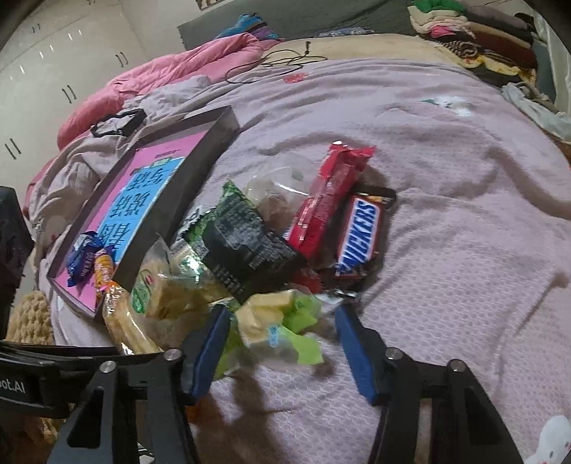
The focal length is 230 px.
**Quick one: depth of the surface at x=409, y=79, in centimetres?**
It's 28.6 centimetres away.

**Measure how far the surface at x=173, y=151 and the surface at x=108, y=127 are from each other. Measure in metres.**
Straight line: 0.331 metres.

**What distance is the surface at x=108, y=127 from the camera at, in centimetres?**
The surface at x=108, y=127 sits about 41.5 centimetres away.

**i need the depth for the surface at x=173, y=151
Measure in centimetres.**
I'd estimate 30.8 centimetres.

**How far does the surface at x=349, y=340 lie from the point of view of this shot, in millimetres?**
The surface at x=349, y=340 sits about 87 millimetres away.

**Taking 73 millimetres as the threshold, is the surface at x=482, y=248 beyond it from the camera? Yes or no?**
yes

